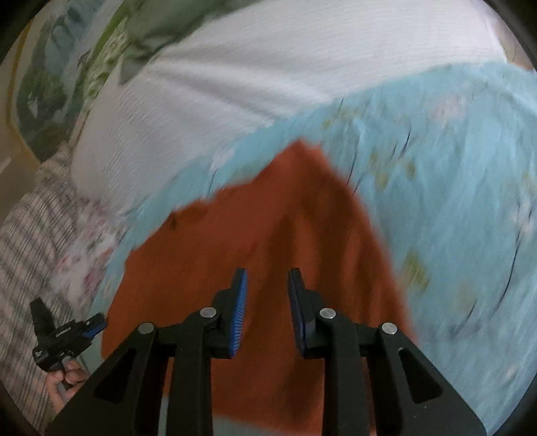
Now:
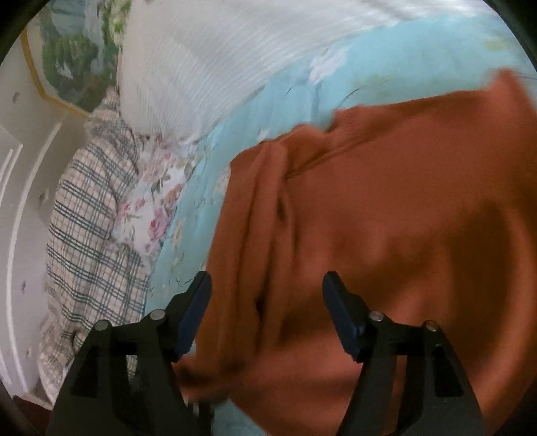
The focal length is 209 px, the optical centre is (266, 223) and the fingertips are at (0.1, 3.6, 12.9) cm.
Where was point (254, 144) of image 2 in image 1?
[167, 216]
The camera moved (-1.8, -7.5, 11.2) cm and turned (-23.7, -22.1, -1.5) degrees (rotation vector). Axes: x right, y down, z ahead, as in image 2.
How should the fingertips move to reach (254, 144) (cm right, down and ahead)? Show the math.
In image 1: (167, 216)
Lens distortion: too large to triangulate
Depth ≈ 27.8 cm
Right of the camera ≈ -1.7 cm
Down from the camera ≈ -11.1 cm
Offset = (right, down, depth) − fingertips = (-1.7, -11.1, 27.8) − (0.1, 3.6, 12.9) = (-1.8, -14.7, 14.9) cm
If I closed now, would that point be between the fingertips? no
